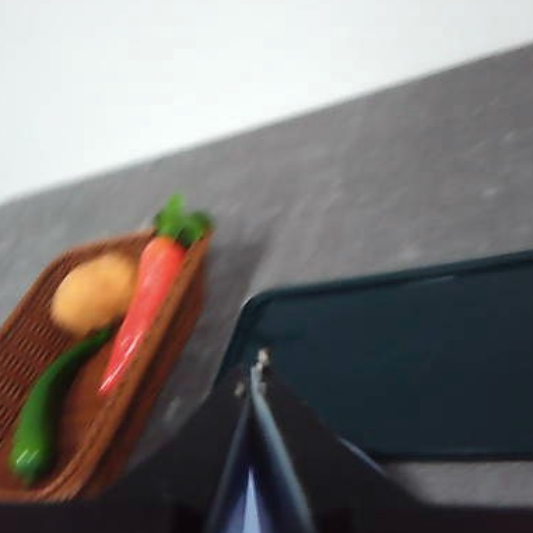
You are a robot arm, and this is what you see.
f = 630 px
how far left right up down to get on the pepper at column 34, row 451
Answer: left by 15.5 centimetres, down by 21.8 centimetres
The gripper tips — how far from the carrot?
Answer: 42.0 centimetres
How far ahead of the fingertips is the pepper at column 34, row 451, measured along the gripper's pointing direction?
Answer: 26.7 centimetres
